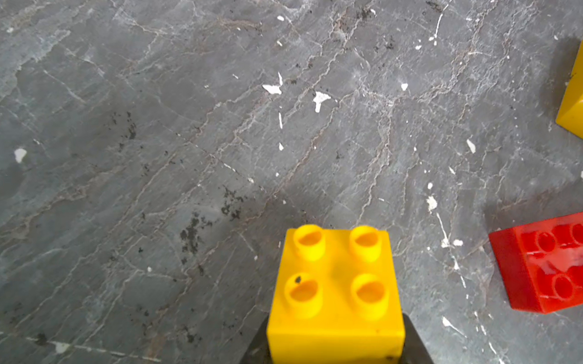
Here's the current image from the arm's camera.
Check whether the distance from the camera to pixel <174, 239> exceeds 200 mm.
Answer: No
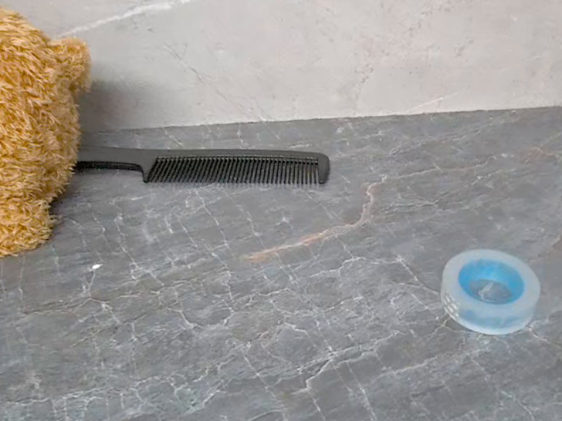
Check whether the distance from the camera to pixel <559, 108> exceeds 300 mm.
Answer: Yes
